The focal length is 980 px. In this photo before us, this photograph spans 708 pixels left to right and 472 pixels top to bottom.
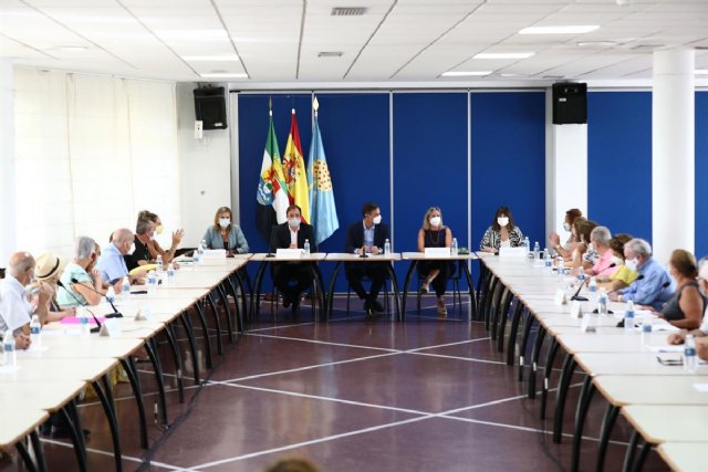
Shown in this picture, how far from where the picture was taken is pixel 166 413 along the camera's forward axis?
6566 millimetres

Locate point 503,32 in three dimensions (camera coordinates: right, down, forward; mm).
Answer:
(1223, -1660, 7996)

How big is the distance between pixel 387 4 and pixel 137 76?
595 centimetres

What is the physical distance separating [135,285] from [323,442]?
10.9 feet

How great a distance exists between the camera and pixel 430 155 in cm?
1312

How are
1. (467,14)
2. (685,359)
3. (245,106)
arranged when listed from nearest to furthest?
(685,359) → (467,14) → (245,106)

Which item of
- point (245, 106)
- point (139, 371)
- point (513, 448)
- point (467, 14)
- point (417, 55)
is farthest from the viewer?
point (245, 106)

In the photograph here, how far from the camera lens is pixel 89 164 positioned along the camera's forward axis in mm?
11023

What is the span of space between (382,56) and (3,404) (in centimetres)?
636

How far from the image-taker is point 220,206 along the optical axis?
12852mm

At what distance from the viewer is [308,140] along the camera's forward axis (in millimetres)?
13133

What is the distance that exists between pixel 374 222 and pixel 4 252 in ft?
13.7

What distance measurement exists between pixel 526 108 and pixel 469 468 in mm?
8398

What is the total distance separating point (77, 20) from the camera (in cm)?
700

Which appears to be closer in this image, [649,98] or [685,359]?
[685,359]

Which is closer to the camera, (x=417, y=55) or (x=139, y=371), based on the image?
(x=139, y=371)

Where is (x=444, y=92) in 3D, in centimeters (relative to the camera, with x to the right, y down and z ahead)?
(121, -192, 1310)

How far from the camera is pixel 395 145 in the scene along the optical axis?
13.1 metres

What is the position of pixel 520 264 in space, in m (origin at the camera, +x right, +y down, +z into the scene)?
(1.75, 0.30, 10.28)

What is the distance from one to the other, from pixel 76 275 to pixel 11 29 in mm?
1928

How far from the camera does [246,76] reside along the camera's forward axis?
12.0 metres

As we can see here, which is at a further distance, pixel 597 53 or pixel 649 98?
pixel 649 98

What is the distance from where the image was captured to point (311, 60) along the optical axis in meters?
10.1
